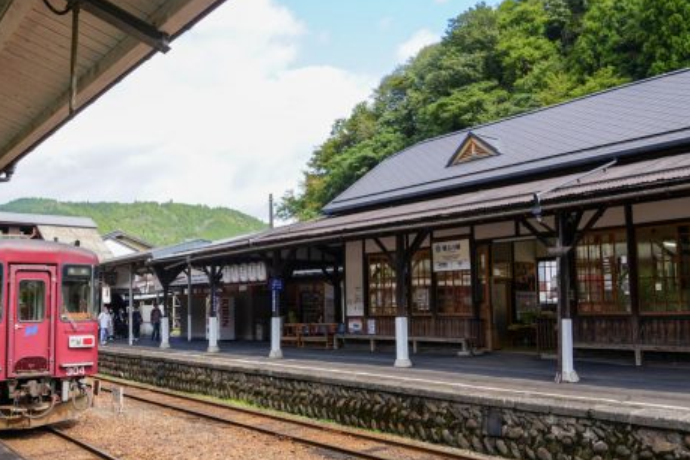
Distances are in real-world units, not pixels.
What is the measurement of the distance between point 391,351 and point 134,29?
11.7m

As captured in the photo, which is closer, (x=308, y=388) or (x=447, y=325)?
(x=308, y=388)

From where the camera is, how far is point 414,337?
49.2ft

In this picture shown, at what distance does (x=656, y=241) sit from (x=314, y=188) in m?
29.1

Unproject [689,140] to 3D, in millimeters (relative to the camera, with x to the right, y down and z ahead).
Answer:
(6105, -1585, 12177)

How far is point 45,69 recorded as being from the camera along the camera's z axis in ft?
20.3

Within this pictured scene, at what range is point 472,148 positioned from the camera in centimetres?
1690

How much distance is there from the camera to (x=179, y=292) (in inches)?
990

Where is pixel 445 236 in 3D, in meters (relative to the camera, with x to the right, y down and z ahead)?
(2.23, 0.16, 14.84)

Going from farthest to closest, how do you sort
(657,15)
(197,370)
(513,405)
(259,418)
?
1. (657,15)
2. (197,370)
3. (259,418)
4. (513,405)

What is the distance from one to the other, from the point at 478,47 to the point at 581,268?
25.8 m

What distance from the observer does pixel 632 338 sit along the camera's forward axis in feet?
37.8

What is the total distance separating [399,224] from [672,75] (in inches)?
330

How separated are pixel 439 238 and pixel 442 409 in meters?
6.50

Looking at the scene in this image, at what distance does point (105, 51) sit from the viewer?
577 centimetres

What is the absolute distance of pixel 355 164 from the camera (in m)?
35.1

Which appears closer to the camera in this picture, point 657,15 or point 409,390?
point 409,390

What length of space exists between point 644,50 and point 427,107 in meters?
9.75

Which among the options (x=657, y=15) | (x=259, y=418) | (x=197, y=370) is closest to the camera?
(x=259, y=418)

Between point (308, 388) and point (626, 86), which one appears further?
point (626, 86)

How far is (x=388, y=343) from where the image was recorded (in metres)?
15.9

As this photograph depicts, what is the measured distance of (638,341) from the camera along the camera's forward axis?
37.6ft

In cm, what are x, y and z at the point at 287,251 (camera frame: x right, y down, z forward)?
(-160, 61, 1813)
